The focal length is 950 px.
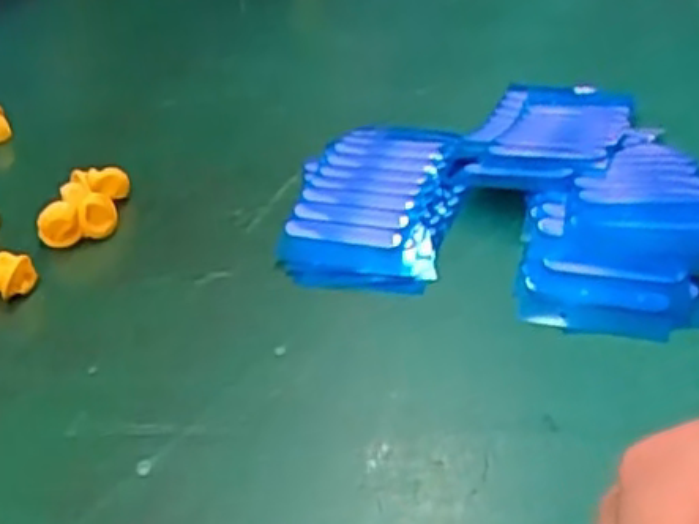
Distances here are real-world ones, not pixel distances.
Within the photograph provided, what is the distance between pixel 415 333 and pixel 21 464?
0.15 m

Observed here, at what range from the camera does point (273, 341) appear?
0.36 m

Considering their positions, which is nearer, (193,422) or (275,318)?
(193,422)

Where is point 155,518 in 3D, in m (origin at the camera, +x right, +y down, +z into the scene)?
(-0.061, 0.081, 0.293)

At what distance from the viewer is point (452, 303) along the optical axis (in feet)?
1.26

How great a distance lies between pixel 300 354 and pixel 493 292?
0.270ft

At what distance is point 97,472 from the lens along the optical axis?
0.31 m

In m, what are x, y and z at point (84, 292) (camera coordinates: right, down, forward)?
(-0.114, 0.013, 0.400)

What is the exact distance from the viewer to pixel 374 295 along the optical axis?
15.39 inches

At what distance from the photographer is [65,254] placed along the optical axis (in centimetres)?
42.3

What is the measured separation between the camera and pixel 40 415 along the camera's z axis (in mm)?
335

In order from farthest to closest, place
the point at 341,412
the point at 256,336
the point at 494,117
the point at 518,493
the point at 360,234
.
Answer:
the point at 494,117
the point at 360,234
the point at 256,336
the point at 341,412
the point at 518,493

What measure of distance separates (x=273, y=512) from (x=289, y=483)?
0.044ft

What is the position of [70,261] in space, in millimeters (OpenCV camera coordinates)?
(-127, 0, 421)

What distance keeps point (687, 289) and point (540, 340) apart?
6.0 centimetres

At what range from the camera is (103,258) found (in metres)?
0.43

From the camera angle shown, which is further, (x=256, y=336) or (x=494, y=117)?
(x=494, y=117)

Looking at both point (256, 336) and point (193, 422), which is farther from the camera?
point (256, 336)

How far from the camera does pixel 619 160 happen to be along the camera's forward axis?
427mm

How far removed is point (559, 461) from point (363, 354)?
83 mm

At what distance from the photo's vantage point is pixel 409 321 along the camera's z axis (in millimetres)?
379

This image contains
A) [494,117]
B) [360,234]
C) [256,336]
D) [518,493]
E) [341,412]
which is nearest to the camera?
[518,493]

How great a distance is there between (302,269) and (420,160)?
9.1 centimetres
